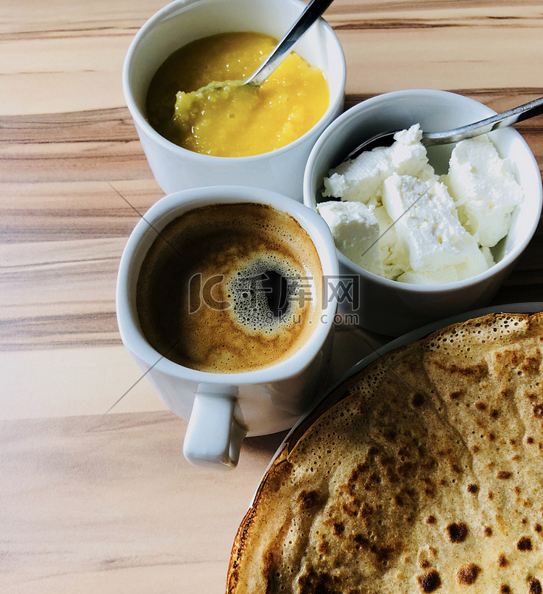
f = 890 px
Given the spot at 164,85 and the black coffee, the farther one from the lens is the spot at 164,85.
Given the cup handle at 213,427 and the spot at 518,151, the farther one from the lens is the spot at 518,151.
The distance between the lens and the white coffee cup at 227,390 is 27.9 cm.
The scene depth at the spot at 355,248 is 31.9 cm.
The black coffee at 230,288 and the cup handle at 213,427 sit about 5.8 cm from each other.
In camera coordinates, the spot at 295,413 has a depth of 31.2 cm.
The Euclidean distance from the white coffee cup at 227,390 to the spot at 355,248 measures 7.6 cm.
A string stretched from the spot at 518,151 to the spot at 295,413 would measure 12.8 cm.
